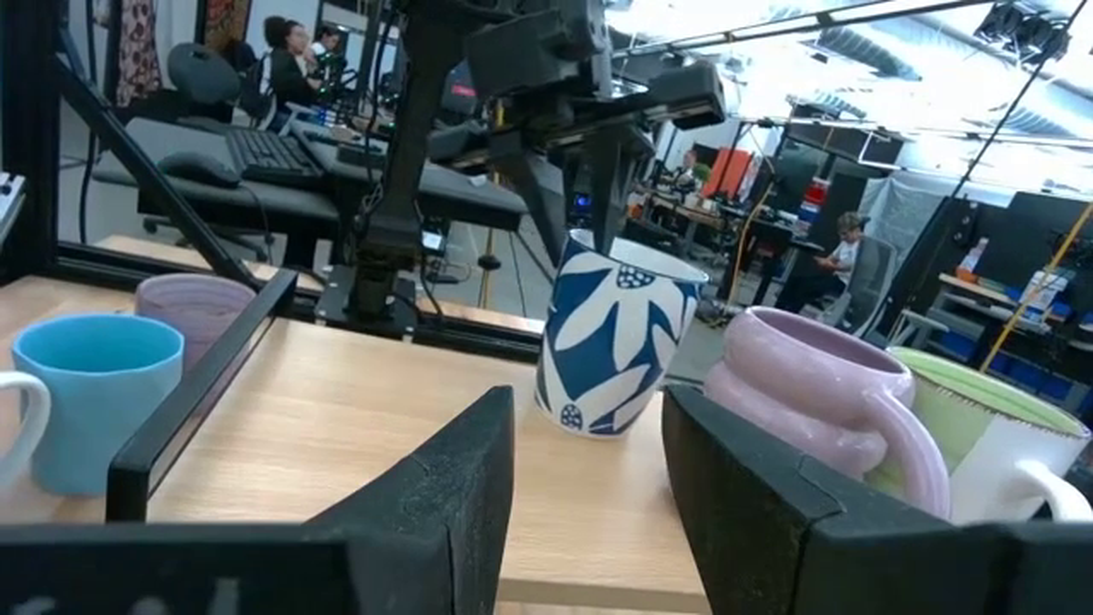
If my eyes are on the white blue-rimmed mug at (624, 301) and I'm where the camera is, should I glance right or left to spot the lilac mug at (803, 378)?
right
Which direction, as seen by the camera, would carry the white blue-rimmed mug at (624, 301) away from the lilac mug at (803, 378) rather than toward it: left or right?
left
